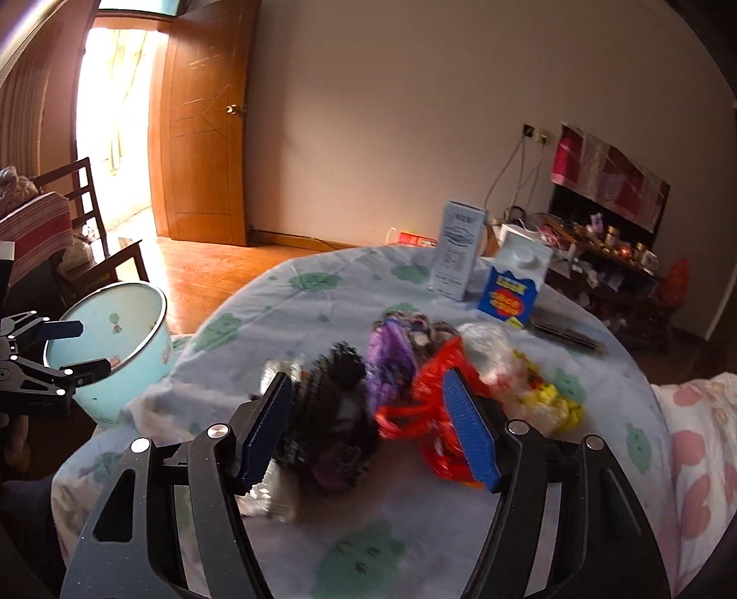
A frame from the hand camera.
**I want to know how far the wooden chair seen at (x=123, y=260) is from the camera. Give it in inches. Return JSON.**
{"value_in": 31.9}

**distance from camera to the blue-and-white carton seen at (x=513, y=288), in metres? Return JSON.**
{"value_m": 0.332}

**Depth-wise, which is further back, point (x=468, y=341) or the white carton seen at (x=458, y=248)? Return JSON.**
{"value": "white carton seen at (x=458, y=248)"}

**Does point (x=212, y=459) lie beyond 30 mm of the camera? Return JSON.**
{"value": true}

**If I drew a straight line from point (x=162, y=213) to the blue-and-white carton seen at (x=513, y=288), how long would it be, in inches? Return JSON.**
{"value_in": 97.6}

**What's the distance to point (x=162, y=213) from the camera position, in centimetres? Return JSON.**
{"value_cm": 182.2}

